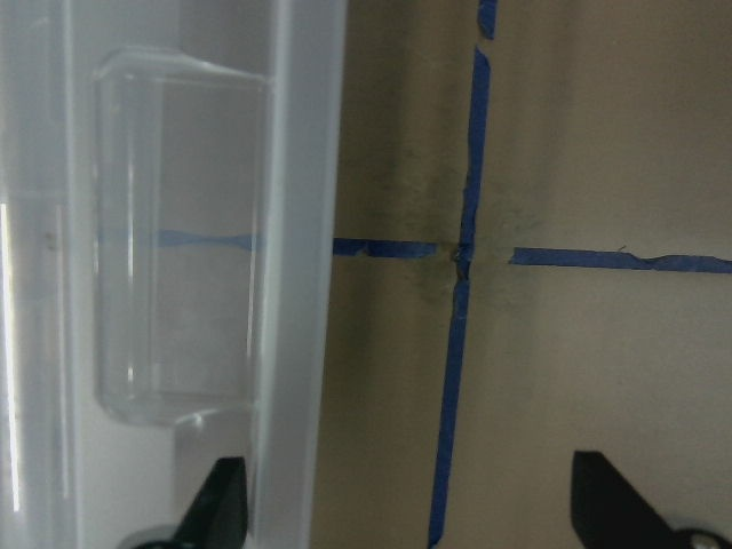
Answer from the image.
**distance from camera to pixel x=405, y=267?**
0.316m.

**Is pixel x=337, y=496 nearer to the point the photo was taken from than pixel x=403, y=49? Yes or no?**
No.

**Need depth of pixel x=697, y=284 from the camera.**
0.328m.

**Is pixel x=411, y=47 in excess of 0.1m from the lens? Yes or no?**
Yes.

**What is the distance between pixel x=337, y=496 and pixel x=697, y=284, measured point to point?**
0.264m.

**Roughly how far is pixel x=591, y=339 from pixel x=411, y=47 in the actual scene?**
0.207m.

**What's the distance from my viewpoint to pixel x=591, y=339?**
0.331m.

**What is the distance between the camera and pixel x=629, y=431?**
0.345m.

